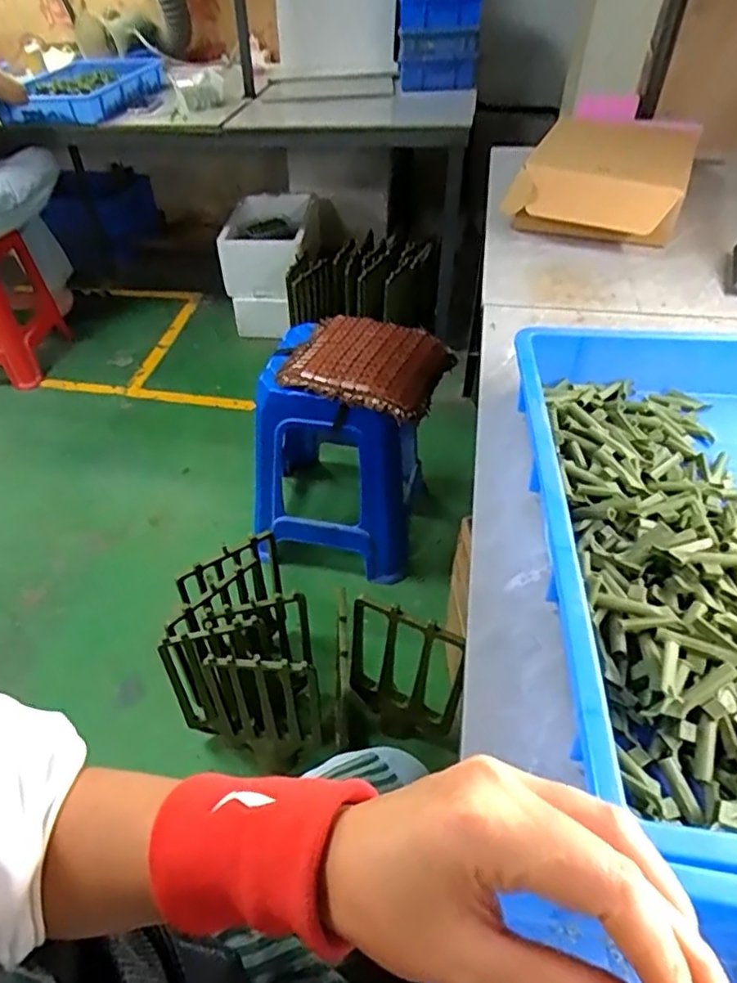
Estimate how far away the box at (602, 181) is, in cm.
111.8
